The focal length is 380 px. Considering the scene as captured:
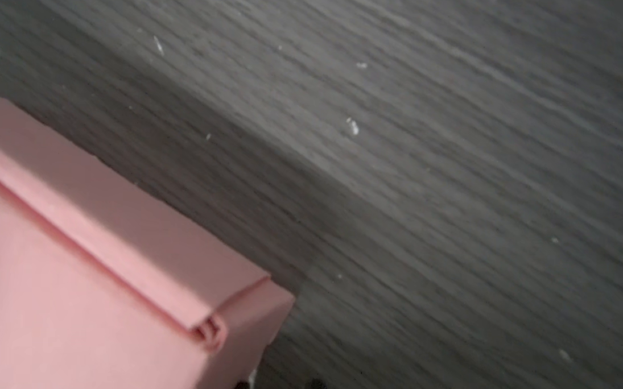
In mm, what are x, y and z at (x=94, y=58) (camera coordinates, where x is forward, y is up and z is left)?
(111, 39, 67)

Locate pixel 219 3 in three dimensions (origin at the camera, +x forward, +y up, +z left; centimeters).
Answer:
(10.6, 5.1, 2.7)

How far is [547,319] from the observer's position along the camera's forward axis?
0.094 m

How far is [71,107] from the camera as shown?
11.2 centimetres

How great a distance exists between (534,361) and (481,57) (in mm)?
68

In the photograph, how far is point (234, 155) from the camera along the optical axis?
0.104m

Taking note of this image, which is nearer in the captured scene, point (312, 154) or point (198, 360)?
point (198, 360)

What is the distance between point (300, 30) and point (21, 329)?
8.9cm

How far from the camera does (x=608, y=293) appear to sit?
0.302 feet

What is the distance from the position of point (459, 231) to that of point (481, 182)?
0.012 meters

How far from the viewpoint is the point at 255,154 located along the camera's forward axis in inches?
4.08

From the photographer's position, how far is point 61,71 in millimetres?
113

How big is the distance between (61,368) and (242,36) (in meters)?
0.084

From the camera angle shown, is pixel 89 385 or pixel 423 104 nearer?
pixel 89 385

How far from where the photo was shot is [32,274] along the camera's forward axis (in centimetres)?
6.8

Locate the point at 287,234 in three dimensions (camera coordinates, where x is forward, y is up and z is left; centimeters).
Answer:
(10.2, -1.0, 0.7)

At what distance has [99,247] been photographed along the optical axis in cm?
6.7

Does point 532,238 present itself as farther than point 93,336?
Yes

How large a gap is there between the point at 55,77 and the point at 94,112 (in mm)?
19

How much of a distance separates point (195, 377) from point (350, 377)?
4.9 centimetres

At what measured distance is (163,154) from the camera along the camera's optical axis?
0.107 metres
